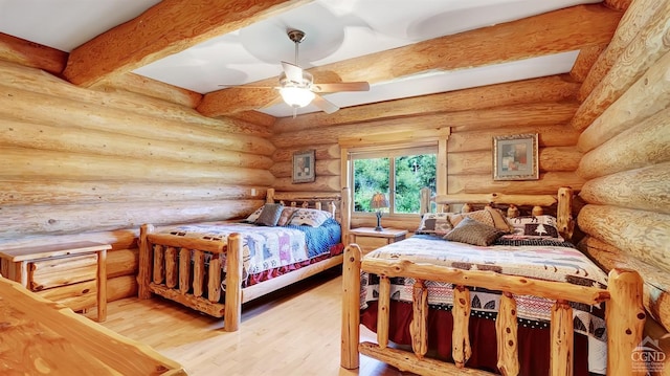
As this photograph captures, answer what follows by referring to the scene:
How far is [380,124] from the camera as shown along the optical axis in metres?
4.75

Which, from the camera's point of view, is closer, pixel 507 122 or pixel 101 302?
pixel 101 302

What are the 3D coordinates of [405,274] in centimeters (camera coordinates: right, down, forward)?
(47, 58, 208)

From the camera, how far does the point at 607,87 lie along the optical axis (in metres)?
2.48

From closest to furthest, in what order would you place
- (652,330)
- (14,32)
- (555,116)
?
(652,330), (14,32), (555,116)

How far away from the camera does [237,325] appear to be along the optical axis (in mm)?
2883

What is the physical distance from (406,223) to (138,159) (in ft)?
11.9

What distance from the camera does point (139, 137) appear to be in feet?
12.7

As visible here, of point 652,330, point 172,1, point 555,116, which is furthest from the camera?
point 555,116

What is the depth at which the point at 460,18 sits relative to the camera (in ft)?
8.21

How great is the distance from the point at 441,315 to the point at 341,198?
9.58 ft

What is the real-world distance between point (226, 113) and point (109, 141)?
1396mm

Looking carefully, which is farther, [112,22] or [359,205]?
[359,205]

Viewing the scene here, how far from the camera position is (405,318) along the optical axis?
218cm

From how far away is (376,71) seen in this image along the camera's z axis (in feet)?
10.1

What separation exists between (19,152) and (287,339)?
3045 millimetres

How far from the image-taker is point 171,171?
4.15 m

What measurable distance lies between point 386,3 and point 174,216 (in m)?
3.56

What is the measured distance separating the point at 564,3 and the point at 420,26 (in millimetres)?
1035

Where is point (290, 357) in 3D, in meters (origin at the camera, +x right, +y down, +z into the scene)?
(-0.34, 1.31, 2.41)

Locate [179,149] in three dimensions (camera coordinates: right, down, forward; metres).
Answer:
(-2.13, -0.53, 4.26)

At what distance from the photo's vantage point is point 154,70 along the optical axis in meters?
3.61

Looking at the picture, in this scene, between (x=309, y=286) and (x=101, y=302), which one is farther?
(x=309, y=286)
